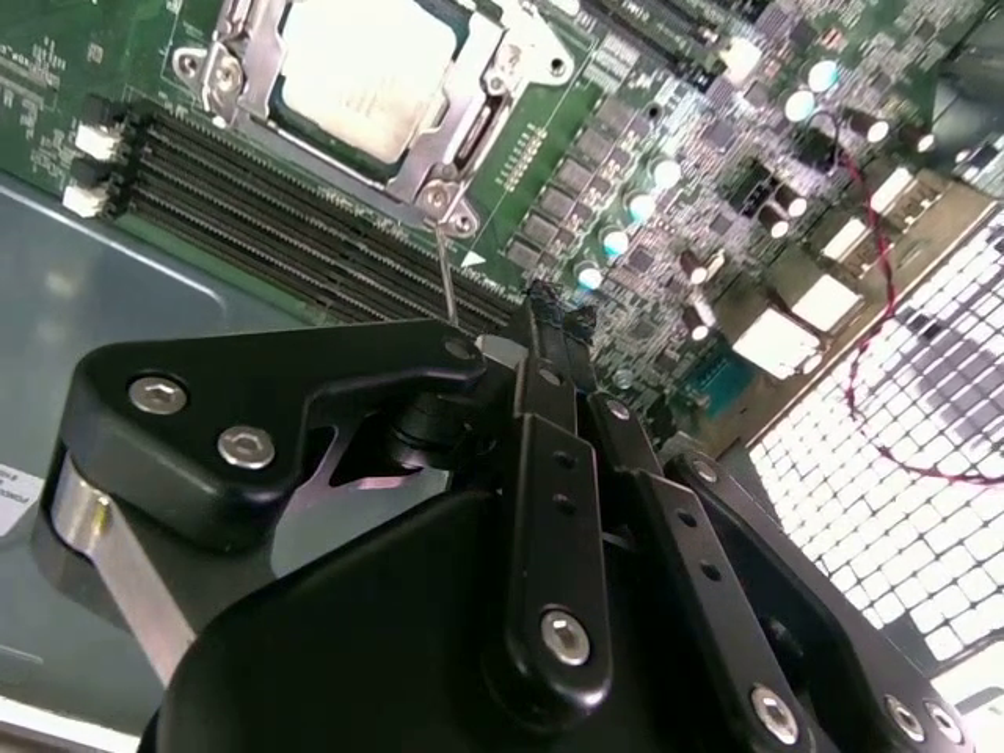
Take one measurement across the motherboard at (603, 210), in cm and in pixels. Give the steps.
Real span ~ 25.8 cm
Edges: (72, 210), (921, 210)
Span in pixels = 921 - 72 = 849 px
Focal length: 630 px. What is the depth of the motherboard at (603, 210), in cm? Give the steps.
Depth = focal length * real span / span in pixels = 630 * 25.8 / 849 = 19.1 cm
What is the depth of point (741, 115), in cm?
18.7
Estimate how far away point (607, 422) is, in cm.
11.6
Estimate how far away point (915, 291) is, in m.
0.177
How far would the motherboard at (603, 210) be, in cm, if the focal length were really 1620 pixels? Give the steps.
Depth = focal length * real span / span in pixels = 1620 * 25.8 / 849 = 49.2 cm
